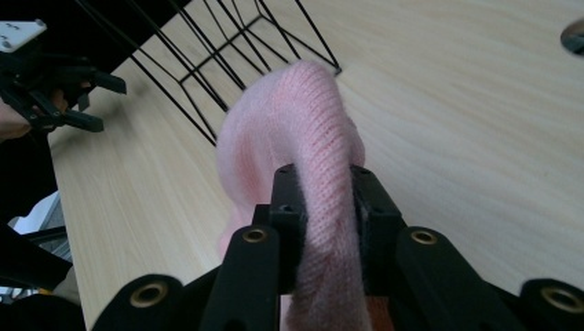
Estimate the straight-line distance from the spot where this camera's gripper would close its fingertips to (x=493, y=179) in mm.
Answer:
182

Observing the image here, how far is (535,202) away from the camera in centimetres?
20.8

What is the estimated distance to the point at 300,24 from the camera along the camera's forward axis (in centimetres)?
39.0

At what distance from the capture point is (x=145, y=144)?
403 mm

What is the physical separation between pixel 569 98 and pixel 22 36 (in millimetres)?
540

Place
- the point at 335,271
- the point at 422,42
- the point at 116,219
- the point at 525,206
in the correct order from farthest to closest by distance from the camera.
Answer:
the point at 116,219 > the point at 422,42 > the point at 525,206 > the point at 335,271

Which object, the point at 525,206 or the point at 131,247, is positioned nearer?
the point at 525,206

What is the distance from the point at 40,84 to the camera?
0.377 meters

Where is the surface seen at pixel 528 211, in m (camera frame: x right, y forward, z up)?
(0.166, 0.207, -0.032)

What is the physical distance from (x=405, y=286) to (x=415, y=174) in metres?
0.202

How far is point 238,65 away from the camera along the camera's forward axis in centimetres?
40.2

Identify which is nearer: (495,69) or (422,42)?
(495,69)

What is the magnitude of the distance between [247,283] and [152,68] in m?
0.512

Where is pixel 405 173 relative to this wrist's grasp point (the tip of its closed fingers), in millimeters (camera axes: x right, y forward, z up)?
(88, 140, 3)

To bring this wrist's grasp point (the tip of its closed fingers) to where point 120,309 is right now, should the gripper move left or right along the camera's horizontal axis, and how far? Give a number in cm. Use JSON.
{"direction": "left", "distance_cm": 3.9}

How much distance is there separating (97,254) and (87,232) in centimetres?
4.2

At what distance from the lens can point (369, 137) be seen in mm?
279

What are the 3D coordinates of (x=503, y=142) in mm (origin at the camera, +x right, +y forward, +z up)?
(167, 233, 19)

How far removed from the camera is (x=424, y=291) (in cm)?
5.6

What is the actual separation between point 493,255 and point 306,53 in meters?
0.281

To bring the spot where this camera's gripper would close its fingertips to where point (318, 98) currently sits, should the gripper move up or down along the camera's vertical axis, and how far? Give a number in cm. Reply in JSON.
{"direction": "up", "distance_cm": 2.8}

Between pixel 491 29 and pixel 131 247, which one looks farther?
pixel 131 247

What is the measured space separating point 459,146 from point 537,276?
0.104 meters

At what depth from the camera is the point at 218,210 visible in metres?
0.309

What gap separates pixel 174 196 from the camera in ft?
1.119

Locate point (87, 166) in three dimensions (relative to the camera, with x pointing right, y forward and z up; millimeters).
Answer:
(-296, 433, 0)

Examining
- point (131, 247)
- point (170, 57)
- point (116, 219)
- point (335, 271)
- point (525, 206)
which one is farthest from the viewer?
point (170, 57)
